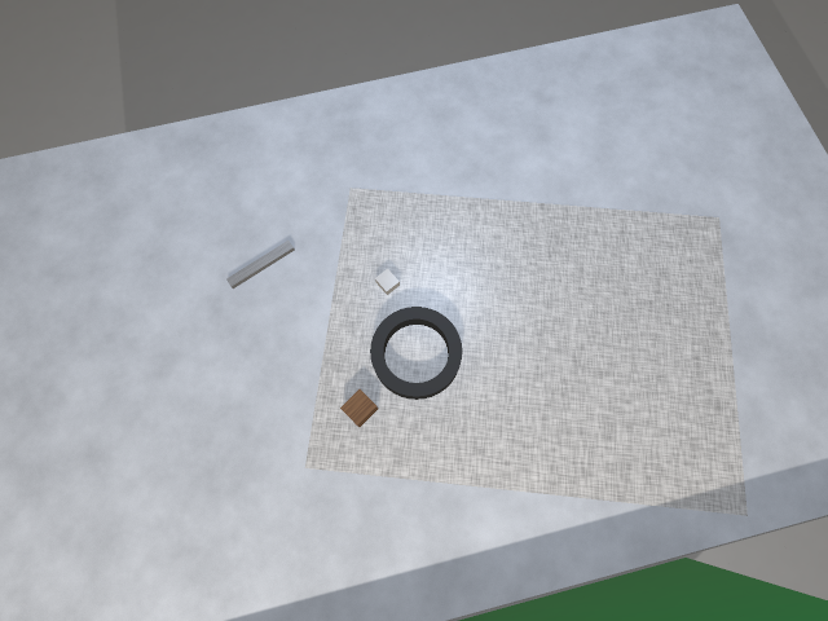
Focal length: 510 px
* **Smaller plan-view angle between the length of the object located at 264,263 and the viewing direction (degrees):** 58 degrees
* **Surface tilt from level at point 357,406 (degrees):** 0 degrees
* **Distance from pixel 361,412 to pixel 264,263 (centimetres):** 23.1 centimeters
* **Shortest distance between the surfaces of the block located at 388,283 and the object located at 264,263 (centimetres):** 11.5 centimeters
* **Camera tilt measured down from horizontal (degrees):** 72 degrees
